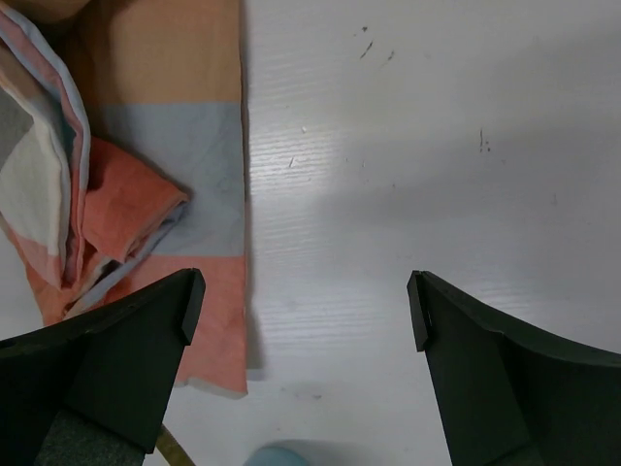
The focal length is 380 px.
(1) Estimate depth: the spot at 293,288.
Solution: The camera is separated from the spot at 293,288 by 0.267m.
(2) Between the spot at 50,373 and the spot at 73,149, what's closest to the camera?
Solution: Comparing how far the spot at 50,373 and the spot at 73,149 are from the camera, the nearer is the spot at 50,373.
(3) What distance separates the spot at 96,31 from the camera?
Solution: The camera is separated from the spot at 96,31 by 0.237m.
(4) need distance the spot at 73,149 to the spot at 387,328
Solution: The spot at 387,328 lies at a distance from the spot at 73,149 of about 0.229m.
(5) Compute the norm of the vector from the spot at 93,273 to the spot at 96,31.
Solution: The distance of the spot at 93,273 from the spot at 96,31 is about 0.154m.
